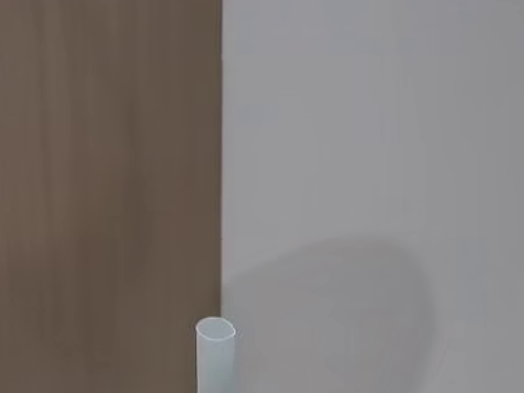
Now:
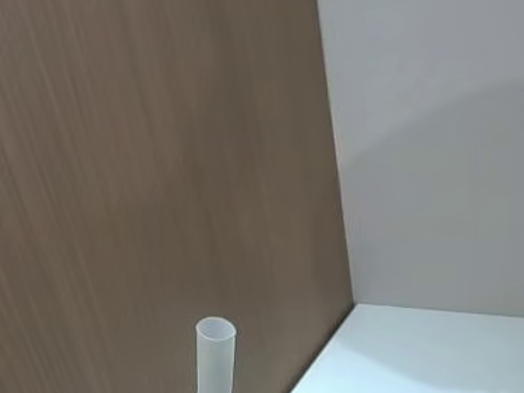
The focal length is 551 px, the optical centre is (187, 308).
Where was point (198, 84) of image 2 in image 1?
[102, 173]
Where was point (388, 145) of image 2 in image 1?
[266, 269]
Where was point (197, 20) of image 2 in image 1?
[111, 119]
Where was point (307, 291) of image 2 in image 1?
[176, 389]
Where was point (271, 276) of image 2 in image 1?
[142, 365]
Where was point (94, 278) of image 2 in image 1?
out of view
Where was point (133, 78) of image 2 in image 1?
[41, 150]
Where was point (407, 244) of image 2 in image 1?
[274, 361]
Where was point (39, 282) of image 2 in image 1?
out of view
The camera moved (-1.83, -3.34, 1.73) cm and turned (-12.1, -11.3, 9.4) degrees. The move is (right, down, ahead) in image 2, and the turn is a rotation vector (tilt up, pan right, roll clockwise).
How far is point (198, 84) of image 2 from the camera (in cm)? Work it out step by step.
In image 1: (102, 173)
Lens distortion: small
Corrected for the turn = (102, 173) rotated by (12.1, 11.3, -9.4) degrees = (177, 52)
Shift in y = 52 − 84 = -32 px
Pixels from centre = 52 − 308 = -256 px
Depth = (focal length × move down − pixels from centre × move ahead) / shift = (551 × (-3.34) − (-256) × 1.73) / (-32) = (-1840.34 − (-442.88)) / (-32) = -1397.46 / (-32) = 43.7 cm
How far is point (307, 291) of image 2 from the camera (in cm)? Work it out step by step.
In image 1: (176, 389)
Lens distortion: small
Corrected for the turn = (176, 389) rotated by (12.1, 11.3, -9.4) degrees = (289, 264)
Shift in y = 264 − 291 = -27 px
Pixels from centre = 264 − 308 = -44 px
Depth = (focal length × move down − pixels from centre × move ahead) / shift = (551 × (-3.34) − (-44) × 1.73) / (-27) = (-1840.34 − (-76.12)) / (-27) = -1764.22 / (-27) = 65.3 cm
